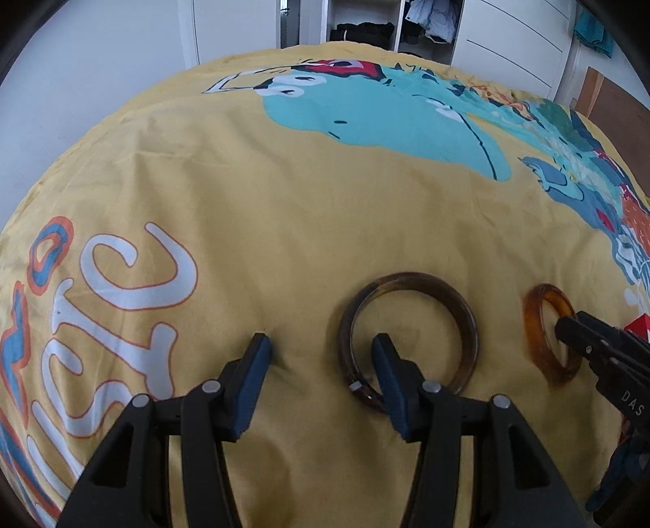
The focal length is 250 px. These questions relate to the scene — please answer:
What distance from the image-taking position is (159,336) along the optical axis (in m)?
0.103

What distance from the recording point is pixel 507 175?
202 millimetres

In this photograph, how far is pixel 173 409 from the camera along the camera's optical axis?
0.216ft

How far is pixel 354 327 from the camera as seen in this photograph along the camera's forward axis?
0.382 ft

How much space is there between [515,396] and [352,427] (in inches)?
3.76

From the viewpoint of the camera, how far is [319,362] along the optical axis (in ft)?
0.351

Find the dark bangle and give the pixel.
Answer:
[408, 339]

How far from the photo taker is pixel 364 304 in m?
0.120

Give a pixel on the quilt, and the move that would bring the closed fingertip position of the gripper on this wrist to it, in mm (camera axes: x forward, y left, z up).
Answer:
(284, 228), offset (15, 22, 62)

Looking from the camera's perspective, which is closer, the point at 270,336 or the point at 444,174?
the point at 270,336

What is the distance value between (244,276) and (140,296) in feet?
0.208

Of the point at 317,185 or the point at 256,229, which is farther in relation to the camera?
the point at 317,185

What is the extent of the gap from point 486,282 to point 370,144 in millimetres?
151

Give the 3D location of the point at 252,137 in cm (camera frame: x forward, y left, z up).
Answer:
(19.9, 6.4, 12.6)

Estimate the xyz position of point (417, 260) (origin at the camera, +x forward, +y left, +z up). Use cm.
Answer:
(13.6, -5.5, 0.8)

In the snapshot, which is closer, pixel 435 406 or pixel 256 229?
pixel 435 406

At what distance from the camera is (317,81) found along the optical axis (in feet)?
1.022

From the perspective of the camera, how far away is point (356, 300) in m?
0.120

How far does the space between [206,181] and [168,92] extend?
1.381ft
